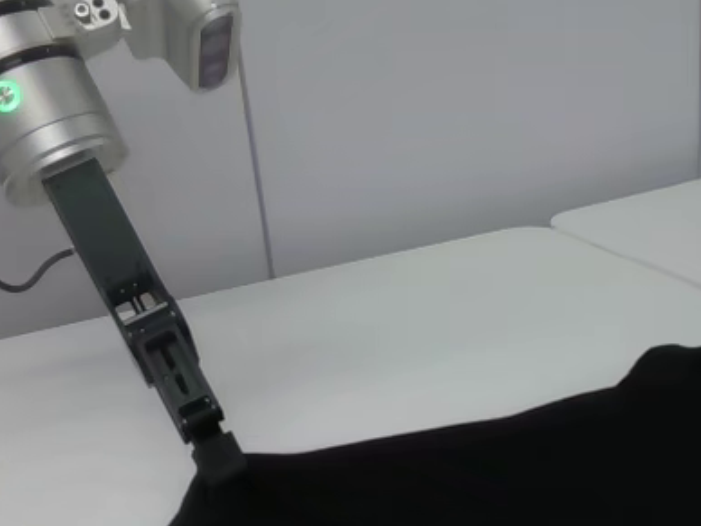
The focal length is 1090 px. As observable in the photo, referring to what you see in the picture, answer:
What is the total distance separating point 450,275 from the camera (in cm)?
77.0

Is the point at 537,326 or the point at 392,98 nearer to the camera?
the point at 537,326

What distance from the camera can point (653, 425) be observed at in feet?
1.65

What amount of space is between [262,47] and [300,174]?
99 millimetres

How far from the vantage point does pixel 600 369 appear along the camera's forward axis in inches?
23.13

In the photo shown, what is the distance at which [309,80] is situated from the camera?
32.89 inches

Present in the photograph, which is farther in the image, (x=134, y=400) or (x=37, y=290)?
(x=37, y=290)

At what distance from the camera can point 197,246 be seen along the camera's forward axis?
2.759 feet

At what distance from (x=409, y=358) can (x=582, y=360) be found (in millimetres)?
100

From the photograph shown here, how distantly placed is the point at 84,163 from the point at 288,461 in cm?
16.0

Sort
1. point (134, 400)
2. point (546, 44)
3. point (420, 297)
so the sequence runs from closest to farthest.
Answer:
point (134, 400)
point (420, 297)
point (546, 44)

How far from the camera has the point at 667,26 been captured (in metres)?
0.93

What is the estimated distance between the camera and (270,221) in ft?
2.80

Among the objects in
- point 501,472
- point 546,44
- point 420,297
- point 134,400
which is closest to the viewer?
point 501,472

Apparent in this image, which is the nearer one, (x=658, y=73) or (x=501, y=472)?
(x=501, y=472)

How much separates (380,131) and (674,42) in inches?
10.83

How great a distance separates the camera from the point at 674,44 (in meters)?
0.94

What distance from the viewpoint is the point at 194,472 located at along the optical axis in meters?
0.53

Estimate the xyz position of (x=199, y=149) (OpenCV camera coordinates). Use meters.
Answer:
(-0.111, -0.084, 0.821)

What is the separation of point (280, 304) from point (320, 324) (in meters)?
0.05

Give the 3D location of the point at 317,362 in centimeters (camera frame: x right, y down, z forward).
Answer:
(-2.0, 5.9, 64.3)

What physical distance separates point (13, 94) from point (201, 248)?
37.6 cm

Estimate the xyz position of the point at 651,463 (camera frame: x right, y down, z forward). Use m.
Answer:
(0.131, 0.088, 0.470)
